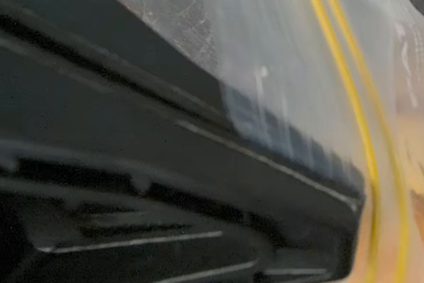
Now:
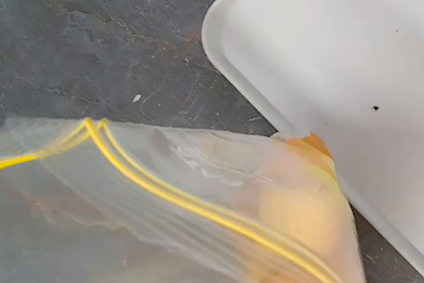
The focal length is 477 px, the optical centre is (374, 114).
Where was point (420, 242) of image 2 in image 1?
out of view
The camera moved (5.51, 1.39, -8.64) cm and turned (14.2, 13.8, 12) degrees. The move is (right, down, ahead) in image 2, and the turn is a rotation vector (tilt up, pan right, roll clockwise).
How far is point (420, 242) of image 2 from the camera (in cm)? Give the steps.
In image 1: out of view, so can't triangulate
Depth ~ 31.9 cm
